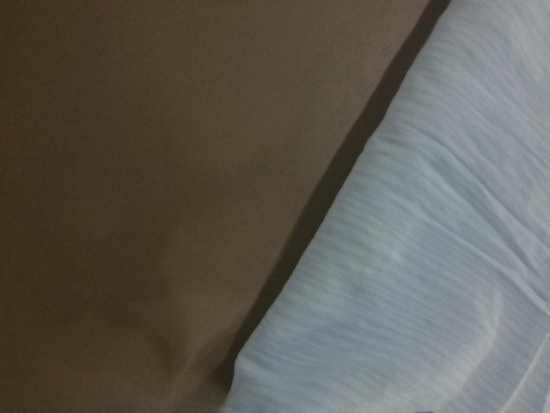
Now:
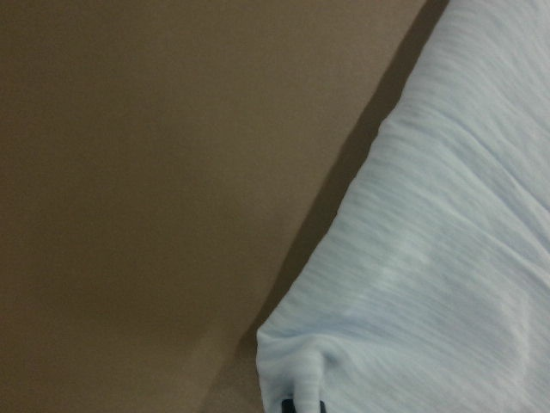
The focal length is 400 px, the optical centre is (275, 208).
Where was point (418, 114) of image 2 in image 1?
[399, 132]
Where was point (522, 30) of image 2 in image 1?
[495, 59]
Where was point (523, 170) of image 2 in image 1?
[494, 182]
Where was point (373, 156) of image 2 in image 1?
[357, 168]
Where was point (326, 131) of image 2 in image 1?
[320, 145]
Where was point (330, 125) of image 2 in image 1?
[323, 140]
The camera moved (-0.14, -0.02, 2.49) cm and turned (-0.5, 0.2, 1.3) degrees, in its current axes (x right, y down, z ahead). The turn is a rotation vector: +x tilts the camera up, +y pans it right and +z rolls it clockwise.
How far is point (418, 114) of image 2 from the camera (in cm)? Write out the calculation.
Match in image 1: (399, 132)
Lens distortion: small
Corrected for the turn = (399, 132) rotated by (0.5, -0.2, -1.3) degrees = (396, 126)
Disparity in x = 396 - 418 = -22 px
Pixels from centre = 396 - 275 = 121 px
Depth = (focal length * move right - pixels from centre * move ahead) / disparity = (400 * (-0.14) - 121 * 2.49) / (-22) = (-56 - 301.29) / (-22) = -357.29 / (-22) = 16.2 cm
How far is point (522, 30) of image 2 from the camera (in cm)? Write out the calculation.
Match in image 1: (495, 59)
Lens distortion: small
Corrected for the turn = (495, 59) rotated by (0.5, -0.2, -1.3) degrees = (490, 50)
Disparity in x = 490 - 522 = -32 px
Pixels from centre = 490 - 275 = 215 px
Depth = (focal length * move right - pixels from centre * move ahead) / disparity = (400 * (-0.14) - 215 * 2.49) / (-32) = (-56 - 535.35) / (-32) = -591.35 / (-32) = 18.5 cm
